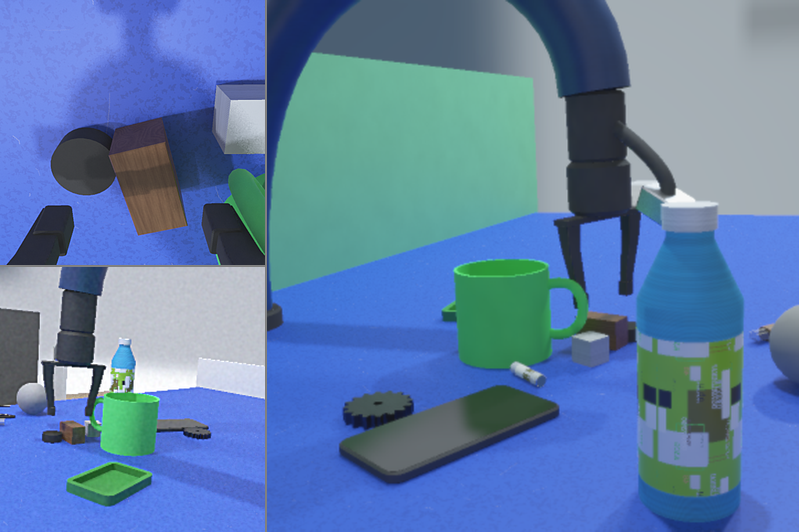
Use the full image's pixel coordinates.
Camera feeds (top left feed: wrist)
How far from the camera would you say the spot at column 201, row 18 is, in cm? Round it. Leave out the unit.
12
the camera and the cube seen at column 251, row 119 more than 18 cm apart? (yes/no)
no
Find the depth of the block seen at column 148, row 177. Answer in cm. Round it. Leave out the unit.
12
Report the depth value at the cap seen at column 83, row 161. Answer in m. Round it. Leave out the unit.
0.14
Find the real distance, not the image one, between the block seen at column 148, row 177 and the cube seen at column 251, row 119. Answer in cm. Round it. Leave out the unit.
5
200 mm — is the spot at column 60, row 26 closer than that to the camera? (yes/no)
yes
